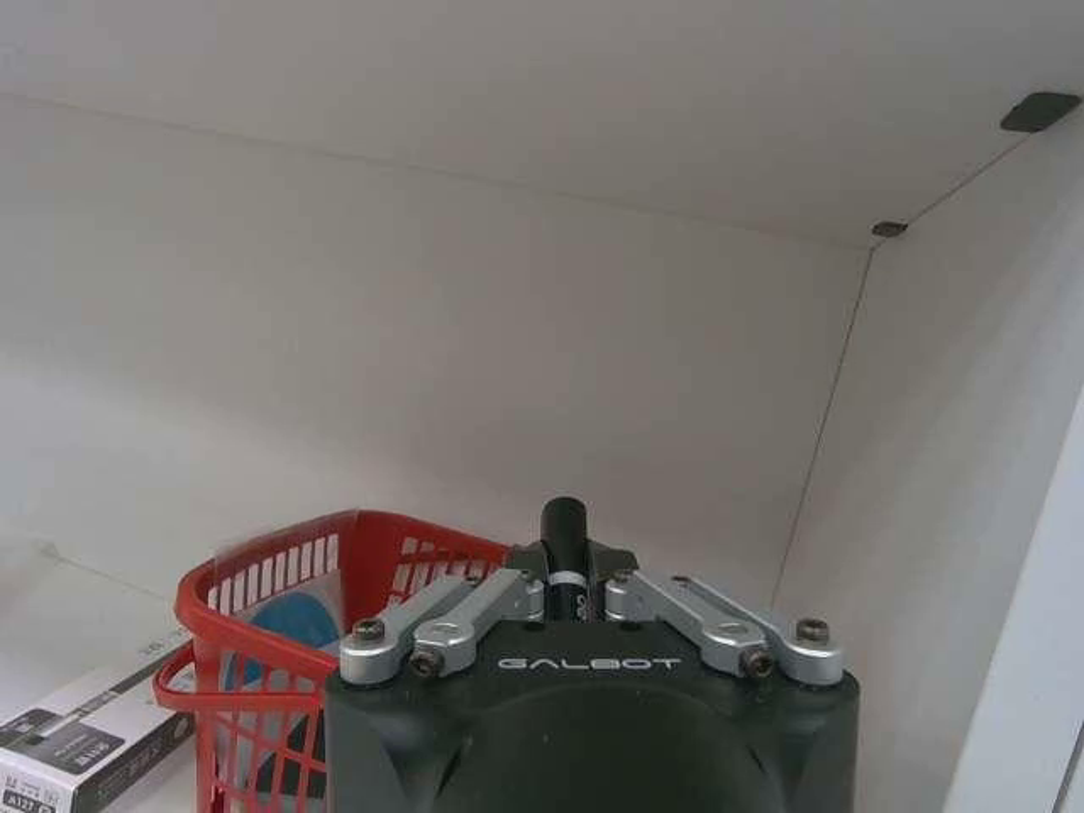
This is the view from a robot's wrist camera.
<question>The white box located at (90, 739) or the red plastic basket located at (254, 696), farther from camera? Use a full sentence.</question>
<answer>Comparing how far the white box located at (90, 739) and the red plastic basket located at (254, 696) are from the camera, the farther is the white box.</answer>
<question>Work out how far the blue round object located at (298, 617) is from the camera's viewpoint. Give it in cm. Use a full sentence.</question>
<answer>The blue round object located at (298, 617) sits 34.9 cm from the camera.</answer>
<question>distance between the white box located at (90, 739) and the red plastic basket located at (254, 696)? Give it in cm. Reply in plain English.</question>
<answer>Straight-line distance, the white box located at (90, 739) to the red plastic basket located at (254, 696): 13.1 cm.</answer>
